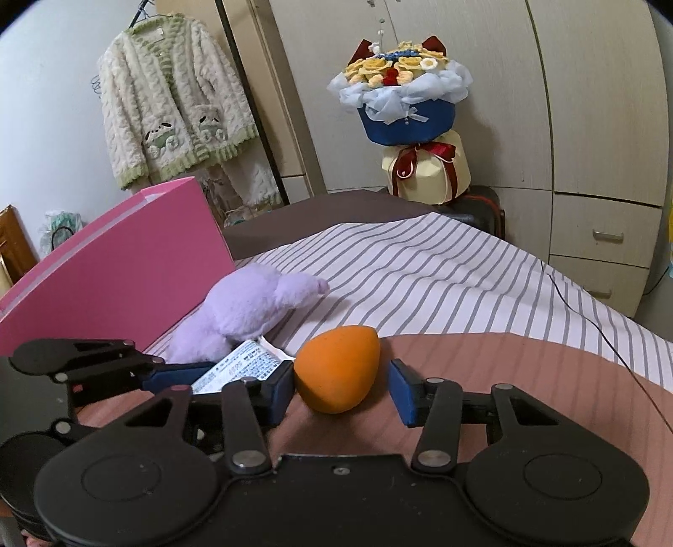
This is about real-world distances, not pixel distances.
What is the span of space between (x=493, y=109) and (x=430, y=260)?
59.6cm

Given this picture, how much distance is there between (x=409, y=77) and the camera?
43.2 centimetres

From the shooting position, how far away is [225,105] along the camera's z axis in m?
0.899

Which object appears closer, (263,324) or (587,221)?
(263,324)

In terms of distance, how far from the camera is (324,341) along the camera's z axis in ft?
0.458

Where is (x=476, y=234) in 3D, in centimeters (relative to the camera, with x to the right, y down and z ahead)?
(14.8, -6.7, 31.6)

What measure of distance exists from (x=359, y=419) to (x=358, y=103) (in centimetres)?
53.3

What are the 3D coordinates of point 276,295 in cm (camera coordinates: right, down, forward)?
(-3.8, 0.0, 18.5)

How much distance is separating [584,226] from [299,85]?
893 millimetres

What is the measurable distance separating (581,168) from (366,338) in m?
0.761

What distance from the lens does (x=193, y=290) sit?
0.271m

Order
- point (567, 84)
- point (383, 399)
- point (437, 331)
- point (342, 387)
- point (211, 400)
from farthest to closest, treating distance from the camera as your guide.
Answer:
point (567, 84)
point (437, 331)
point (383, 399)
point (342, 387)
point (211, 400)

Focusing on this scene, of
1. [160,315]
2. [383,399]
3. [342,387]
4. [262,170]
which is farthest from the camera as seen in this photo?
[262,170]

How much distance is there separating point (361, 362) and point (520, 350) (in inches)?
3.59

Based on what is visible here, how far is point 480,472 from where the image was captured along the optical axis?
0.158 feet

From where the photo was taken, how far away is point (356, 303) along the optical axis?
21.3 cm

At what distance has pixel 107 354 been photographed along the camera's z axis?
144 mm

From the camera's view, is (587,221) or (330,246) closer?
(330,246)

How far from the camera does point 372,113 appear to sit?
495 millimetres

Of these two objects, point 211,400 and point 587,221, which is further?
point 587,221

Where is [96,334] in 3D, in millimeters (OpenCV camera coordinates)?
(-202, 32, 200)

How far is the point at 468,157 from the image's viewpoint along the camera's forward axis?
69.3 cm

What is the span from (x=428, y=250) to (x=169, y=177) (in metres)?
0.940
